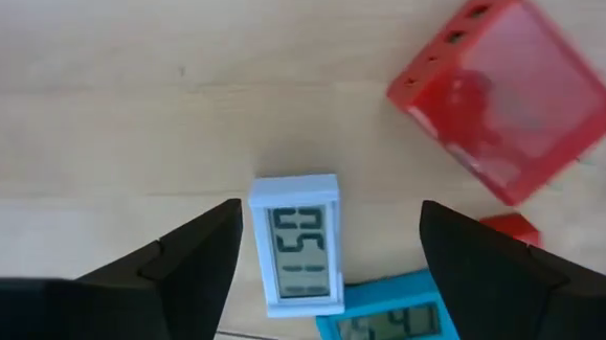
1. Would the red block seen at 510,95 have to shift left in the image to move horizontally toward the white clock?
Yes
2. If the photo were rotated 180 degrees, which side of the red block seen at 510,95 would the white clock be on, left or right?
Right
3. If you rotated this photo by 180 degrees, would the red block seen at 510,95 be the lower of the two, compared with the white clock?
Yes
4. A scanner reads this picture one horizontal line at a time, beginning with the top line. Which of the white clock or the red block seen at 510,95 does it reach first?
The red block
